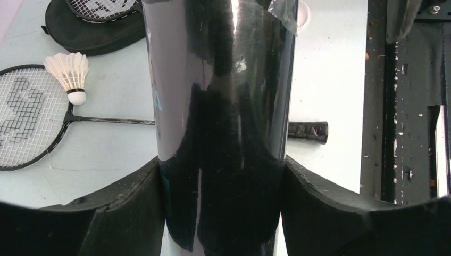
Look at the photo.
If you extend the line from the glossy black tube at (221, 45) through the shuttlecock beyond the shuttlecock, does it keep heading left or right horizontally?
a. left
b. right
a
After an up-down flip of the picture, where would the shuttlecock sit relative to the glossy black tube: right or left?
a. left
b. right
a
First claim: the glossy black tube is not nearer the camera than the shuttlecock. Second claim: the shuttlecock is not nearer the camera than the glossy black tube. Which is accurate, the second claim or the first claim?
a. the second claim
b. the first claim
a
Assuming the glossy black tube and the shuttlecock were identical in real size, which would cover fewer pixels, the shuttlecock or the glossy black tube?
a. the shuttlecock
b. the glossy black tube
a
